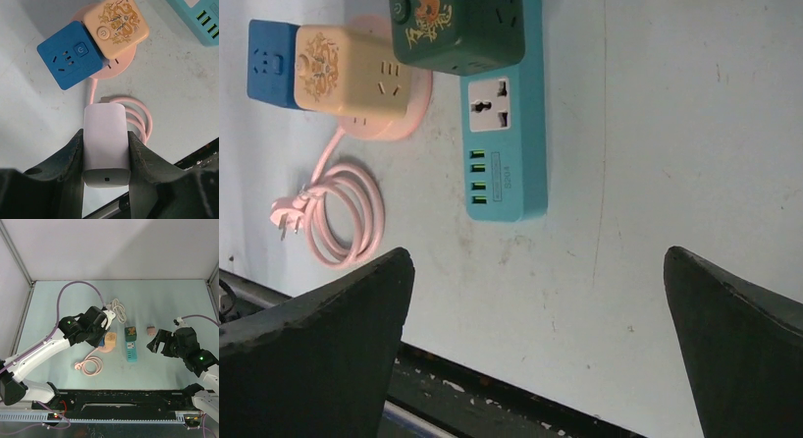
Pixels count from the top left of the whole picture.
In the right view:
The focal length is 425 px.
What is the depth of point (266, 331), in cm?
7.7
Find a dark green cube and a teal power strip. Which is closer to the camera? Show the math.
Dark green cube: at (457, 16), depth ≈ 21.1 cm
Teal power strip: at (503, 144), depth ≈ 27.6 cm
Compare the depths: 21.1 < 27.6
Answer: dark green cube
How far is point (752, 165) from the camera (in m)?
0.230
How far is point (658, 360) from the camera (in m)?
0.268
